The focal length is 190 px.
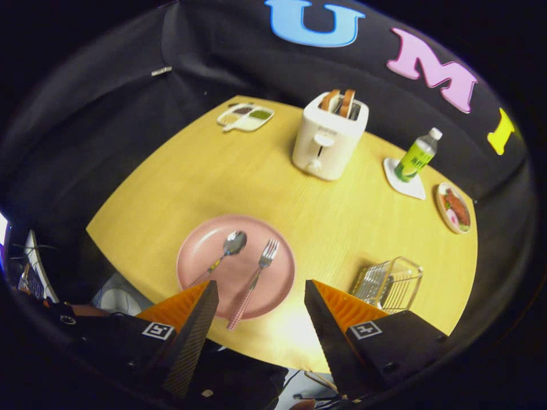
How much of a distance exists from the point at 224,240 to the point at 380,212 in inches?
13.81

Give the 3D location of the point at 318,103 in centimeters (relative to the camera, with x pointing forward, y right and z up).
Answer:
(35.1, 10.3, 26.1)

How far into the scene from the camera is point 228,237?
0.330 meters

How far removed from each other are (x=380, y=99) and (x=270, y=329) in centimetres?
79.1

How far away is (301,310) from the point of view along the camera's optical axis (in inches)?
10.53

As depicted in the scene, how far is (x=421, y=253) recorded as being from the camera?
32.5 cm

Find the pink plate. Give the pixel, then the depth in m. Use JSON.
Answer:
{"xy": [203, 250], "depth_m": 0.312}

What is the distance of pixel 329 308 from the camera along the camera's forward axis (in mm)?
94

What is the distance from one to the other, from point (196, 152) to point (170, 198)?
0.180m

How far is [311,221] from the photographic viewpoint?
370mm

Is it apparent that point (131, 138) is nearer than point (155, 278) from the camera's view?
No

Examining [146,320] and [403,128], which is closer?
[146,320]

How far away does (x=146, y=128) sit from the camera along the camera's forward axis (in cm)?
68.7

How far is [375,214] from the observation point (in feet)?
1.261

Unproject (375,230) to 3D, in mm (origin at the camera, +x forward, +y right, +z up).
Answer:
(361, 222, -61)

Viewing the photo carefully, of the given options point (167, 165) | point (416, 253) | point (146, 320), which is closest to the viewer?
point (146, 320)

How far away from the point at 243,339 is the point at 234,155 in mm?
479

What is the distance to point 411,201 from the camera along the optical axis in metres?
0.415
